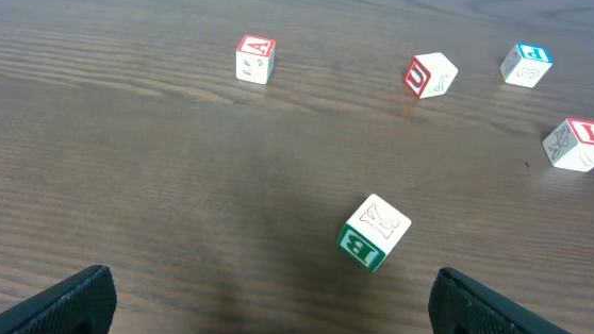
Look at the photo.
To reach where the green-edged cube at (377, 226) sits, must the white-and-red block at (431, 72) move closer to the camera or farther from the camera?
Closer
Relative to the green-edged cube at (377, 226), is the gripper positioned on the left or the right in this image?
Left
Which horizontal direction in the frame should the gripper slide to get away from the white-and-red block at (431, 72)?
Left
